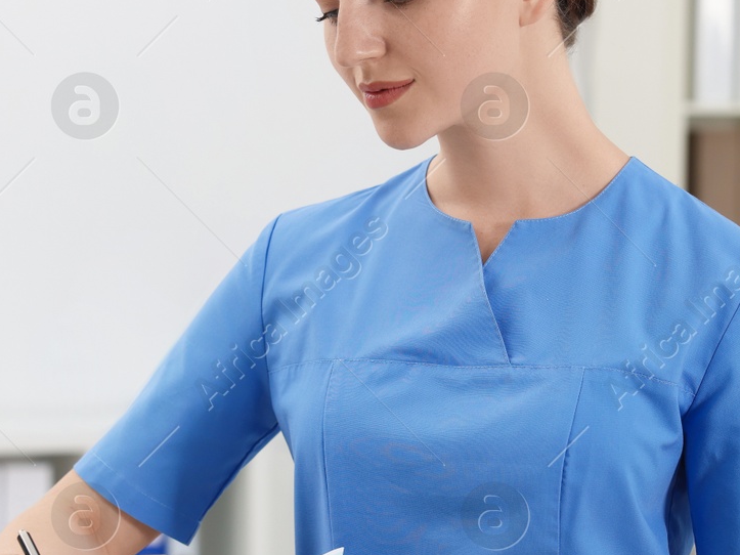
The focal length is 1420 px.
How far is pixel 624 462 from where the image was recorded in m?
1.09

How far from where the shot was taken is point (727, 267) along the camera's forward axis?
3.72ft

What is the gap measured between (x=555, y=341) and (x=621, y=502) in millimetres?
135

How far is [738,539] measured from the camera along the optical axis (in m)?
1.08

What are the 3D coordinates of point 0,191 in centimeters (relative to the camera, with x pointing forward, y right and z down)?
(313, -82, -19)

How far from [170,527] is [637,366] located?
0.43 meters

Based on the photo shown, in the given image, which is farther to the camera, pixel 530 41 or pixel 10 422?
pixel 10 422

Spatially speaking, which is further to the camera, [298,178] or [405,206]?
[298,178]

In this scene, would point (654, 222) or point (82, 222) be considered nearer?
point (654, 222)

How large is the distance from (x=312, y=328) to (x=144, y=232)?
2065mm

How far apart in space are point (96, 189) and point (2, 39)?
15.4 inches

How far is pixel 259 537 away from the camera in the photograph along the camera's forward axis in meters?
2.93

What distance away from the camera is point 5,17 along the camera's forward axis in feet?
10.2

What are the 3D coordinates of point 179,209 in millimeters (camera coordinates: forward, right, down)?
(3280, -442, -158)

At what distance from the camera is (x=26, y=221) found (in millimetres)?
3157

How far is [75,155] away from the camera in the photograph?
3.19 meters

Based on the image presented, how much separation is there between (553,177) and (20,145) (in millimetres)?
2135

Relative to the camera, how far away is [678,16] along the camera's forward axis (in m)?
3.36

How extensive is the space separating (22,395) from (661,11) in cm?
173

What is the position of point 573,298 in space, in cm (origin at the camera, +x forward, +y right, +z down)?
(116, 16, 2)

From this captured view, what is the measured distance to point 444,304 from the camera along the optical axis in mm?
1195
